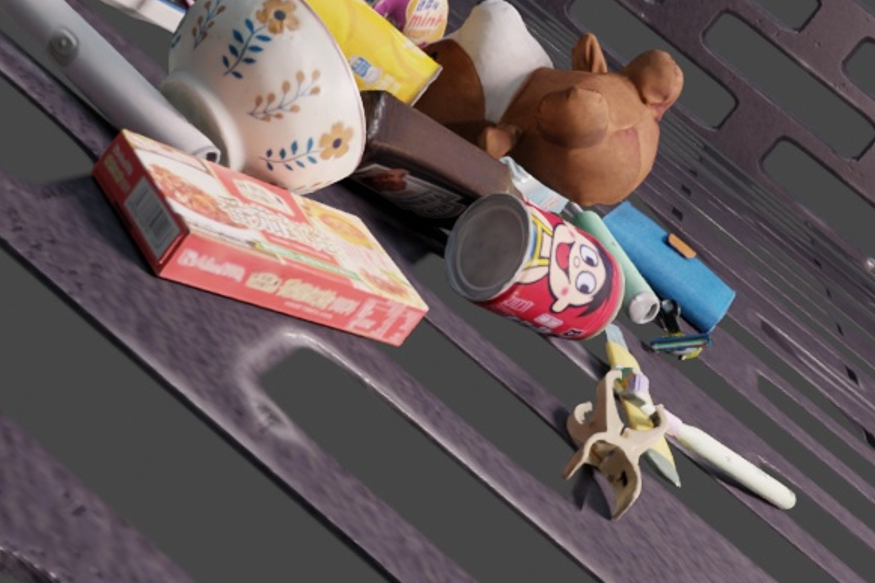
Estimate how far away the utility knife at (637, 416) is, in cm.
83.4
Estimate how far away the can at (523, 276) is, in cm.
80.9
